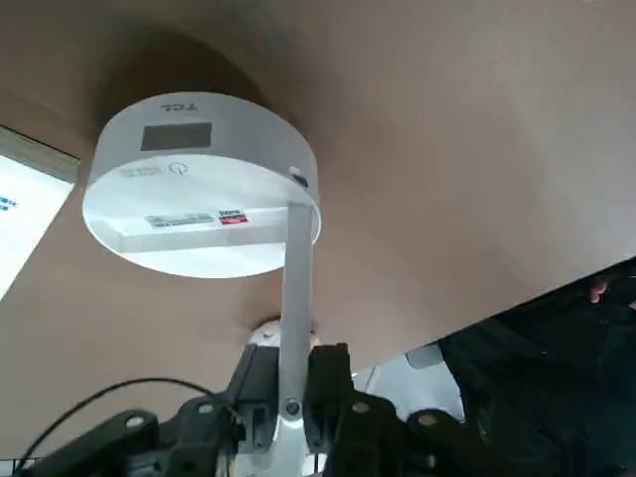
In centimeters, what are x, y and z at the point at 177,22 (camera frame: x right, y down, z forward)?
(-6.4, -9.8, 16.9)

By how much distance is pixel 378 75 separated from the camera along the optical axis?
206 millimetres

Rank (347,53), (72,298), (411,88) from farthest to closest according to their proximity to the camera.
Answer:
(72,298)
(411,88)
(347,53)

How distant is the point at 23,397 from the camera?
1.608 ft

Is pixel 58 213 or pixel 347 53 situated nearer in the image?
pixel 347 53

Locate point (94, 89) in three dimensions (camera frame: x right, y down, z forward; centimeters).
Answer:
(-11.1, -7.5, 18.8)

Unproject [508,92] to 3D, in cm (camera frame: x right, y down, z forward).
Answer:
(11.2, -9.0, 22.9)

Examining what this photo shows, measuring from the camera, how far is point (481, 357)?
0.842 meters

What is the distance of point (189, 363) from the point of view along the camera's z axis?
483 millimetres

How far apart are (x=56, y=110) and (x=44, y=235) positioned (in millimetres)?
108

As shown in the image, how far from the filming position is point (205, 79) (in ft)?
0.632

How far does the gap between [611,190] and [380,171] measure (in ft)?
0.714

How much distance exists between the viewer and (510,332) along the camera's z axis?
81.1 centimetres

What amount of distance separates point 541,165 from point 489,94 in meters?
0.092

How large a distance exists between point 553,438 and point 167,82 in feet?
2.809

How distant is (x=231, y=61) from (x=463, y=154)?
164 mm

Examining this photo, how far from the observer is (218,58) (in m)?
0.185

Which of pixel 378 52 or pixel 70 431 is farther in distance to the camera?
pixel 70 431

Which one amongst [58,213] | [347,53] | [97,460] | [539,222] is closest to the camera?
[97,460]

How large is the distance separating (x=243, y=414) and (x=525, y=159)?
0.263 metres

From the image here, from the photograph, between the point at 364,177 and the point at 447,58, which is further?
the point at 364,177

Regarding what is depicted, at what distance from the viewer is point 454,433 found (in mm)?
93

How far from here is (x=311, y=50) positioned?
0.189m
